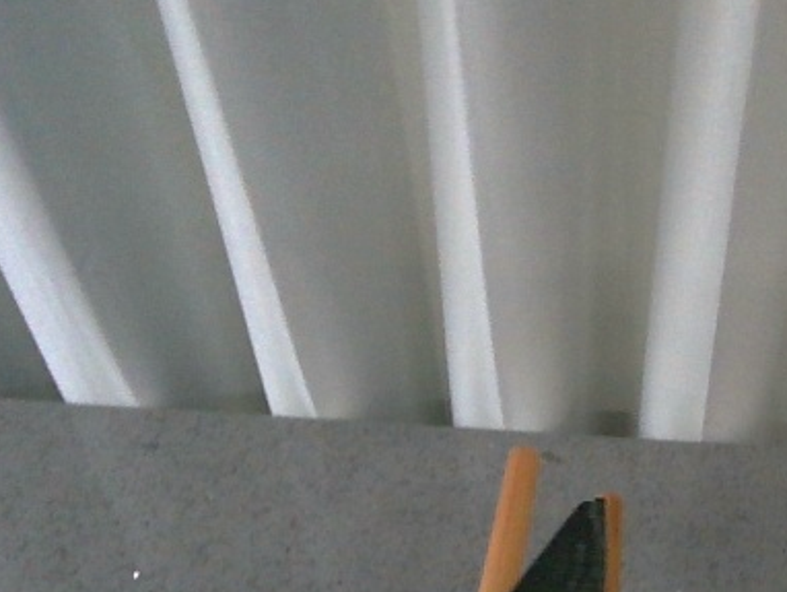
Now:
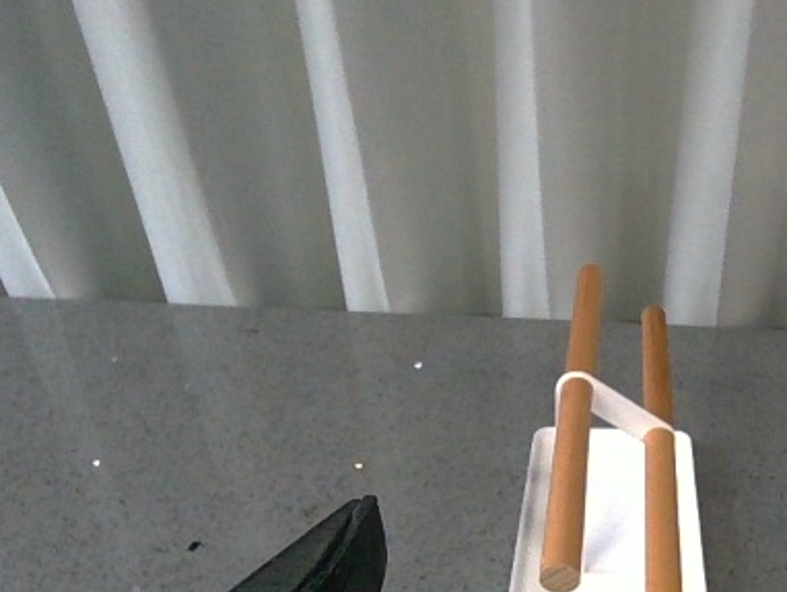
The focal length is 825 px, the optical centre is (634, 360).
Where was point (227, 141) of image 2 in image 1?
[115, 225]
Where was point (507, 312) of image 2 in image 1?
[457, 420]
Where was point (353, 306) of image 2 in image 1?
[276, 409]
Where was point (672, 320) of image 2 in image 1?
[649, 440]
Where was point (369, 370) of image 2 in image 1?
[281, 509]
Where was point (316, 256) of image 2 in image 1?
[235, 348]
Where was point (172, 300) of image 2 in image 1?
[65, 398]
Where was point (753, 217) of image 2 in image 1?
[746, 325]
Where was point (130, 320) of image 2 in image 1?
[12, 429]
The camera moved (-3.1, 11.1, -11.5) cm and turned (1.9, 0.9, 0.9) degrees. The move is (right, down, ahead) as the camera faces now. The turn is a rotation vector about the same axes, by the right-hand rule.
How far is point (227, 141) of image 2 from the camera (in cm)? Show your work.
Match in image 1: (115, 225)
Lens distortion: small
Corrected for the turn = (115, 225) rotated by (-1.9, -0.9, -0.9) degrees = (97, 260)
Disparity in x = 97 − 227 = -130 px
Pixels from centre = 97 − 634 = -537 px
Depth = (focal length × move right − pixels from centre × move ahead) ÷ disparity = (825 × (-3.1) − (-537) × (-11.5)) ÷ (-130) = (-2557.5 − 6175.5) ÷ (-130) = -8733 ÷ (-130) = 67.2 cm
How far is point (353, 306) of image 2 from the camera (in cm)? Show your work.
Match in image 1: (276, 409)
Lens distortion: small
Corrected for the turn = (276, 409) rotated by (-1.9, -0.9, -0.9) degrees = (261, 443)
Disparity in y = 443 − 306 = 137 px
Pixels from centre = 443 − 360 = 83 px
Depth = (focal length × move down − pixels from centre × move ahead) ÷ disparity = (825 × 11.1 − 83 × (-11.5)) ÷ 137 = (9157.5 − (-954.5)) ÷ 137 = 10112 ÷ 137 = 73.8 cm
